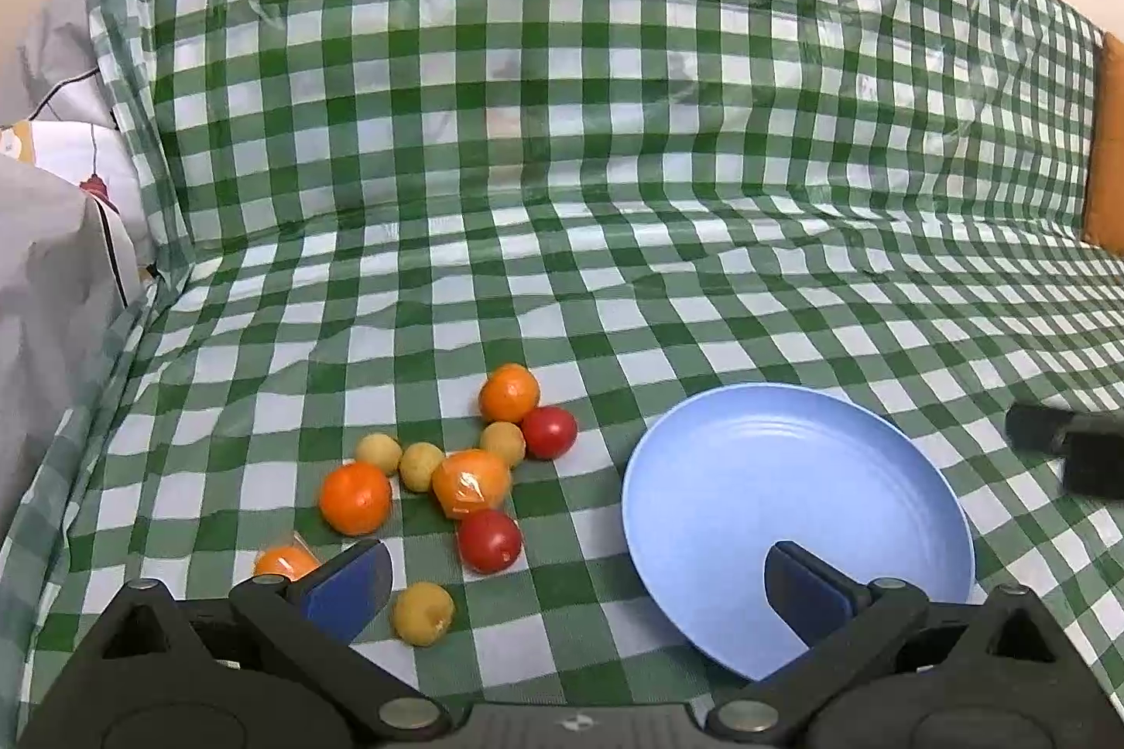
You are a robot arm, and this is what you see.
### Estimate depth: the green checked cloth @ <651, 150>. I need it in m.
0.556 m.

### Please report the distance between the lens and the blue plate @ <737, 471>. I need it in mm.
323 mm.

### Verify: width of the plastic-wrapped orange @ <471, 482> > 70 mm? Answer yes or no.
No.

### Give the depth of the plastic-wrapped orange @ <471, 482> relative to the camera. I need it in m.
0.285 m.

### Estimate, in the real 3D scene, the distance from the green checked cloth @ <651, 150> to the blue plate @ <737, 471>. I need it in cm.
38.3 cm.

